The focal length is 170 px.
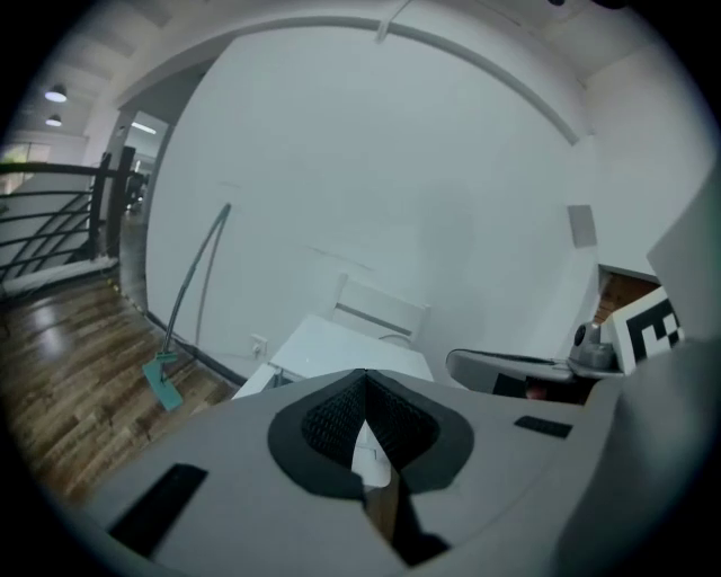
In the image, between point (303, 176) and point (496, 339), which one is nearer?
point (303, 176)

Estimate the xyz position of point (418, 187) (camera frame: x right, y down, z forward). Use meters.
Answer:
(0.198, -0.352, 0.534)

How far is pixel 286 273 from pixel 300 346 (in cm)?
32.2

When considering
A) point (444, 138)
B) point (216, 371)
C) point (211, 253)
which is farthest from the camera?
point (216, 371)

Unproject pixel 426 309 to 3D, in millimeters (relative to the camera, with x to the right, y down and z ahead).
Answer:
(238, 81, 608)

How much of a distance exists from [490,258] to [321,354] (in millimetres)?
694

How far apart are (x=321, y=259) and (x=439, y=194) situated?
1.603 feet

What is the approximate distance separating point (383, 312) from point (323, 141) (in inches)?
26.37

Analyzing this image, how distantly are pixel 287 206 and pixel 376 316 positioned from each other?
1.701ft

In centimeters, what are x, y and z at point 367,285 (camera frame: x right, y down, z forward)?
(2.0, -0.6, 60.7)

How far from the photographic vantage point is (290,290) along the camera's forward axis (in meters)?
0.627

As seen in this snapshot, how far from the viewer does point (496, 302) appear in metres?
0.615

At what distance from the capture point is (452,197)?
0.536 meters

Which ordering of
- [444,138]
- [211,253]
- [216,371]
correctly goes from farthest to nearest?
[216,371], [211,253], [444,138]

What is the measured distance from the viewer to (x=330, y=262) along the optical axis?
1.971 ft

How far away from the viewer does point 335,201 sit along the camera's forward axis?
0.552 m

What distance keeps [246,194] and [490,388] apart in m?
0.834

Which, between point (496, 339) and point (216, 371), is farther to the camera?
point (216, 371)

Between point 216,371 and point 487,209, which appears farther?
point 216,371

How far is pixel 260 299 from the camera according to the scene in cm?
64.1

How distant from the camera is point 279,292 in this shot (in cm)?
63.1

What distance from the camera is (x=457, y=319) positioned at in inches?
24.90

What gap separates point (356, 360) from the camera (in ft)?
1.433
